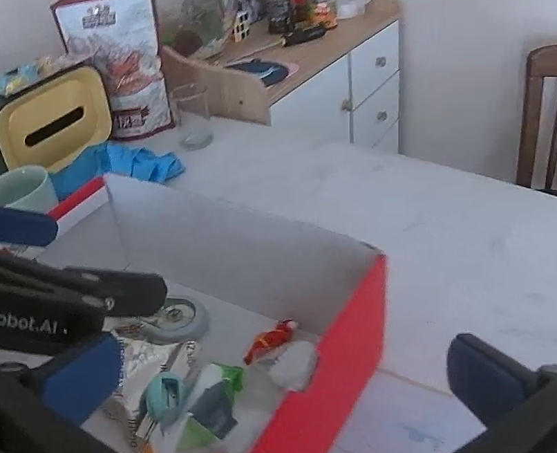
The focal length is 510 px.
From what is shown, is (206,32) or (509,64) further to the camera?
(509,64)

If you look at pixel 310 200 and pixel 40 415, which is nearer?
pixel 40 415

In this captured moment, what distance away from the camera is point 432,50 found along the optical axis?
118.9 centimetres

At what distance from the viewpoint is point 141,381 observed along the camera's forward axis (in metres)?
0.37

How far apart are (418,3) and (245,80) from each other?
62.7 cm

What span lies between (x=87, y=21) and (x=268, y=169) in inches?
13.78

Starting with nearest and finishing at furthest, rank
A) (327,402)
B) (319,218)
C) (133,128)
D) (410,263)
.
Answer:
1. (327,402)
2. (410,263)
3. (319,218)
4. (133,128)

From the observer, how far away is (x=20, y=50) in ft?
2.48

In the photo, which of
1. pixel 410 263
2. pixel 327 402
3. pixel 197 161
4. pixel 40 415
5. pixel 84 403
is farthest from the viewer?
pixel 197 161

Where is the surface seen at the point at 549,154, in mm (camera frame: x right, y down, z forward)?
(633, -167, 1081)

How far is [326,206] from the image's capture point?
58.2cm

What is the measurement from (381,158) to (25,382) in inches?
23.95

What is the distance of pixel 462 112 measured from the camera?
1.24 meters

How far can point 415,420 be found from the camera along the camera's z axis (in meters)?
0.35

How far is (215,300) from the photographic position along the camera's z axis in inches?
18.71

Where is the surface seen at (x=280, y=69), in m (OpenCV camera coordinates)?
(0.004, -0.273, 0.870)

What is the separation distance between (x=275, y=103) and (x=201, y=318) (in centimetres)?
45.0

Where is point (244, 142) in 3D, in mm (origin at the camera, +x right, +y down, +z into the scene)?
(-48, -120, 729)

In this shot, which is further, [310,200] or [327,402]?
[310,200]

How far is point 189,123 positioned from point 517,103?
0.84m

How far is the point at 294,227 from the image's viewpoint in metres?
0.38

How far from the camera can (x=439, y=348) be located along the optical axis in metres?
0.41

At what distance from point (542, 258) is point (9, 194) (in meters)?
0.60
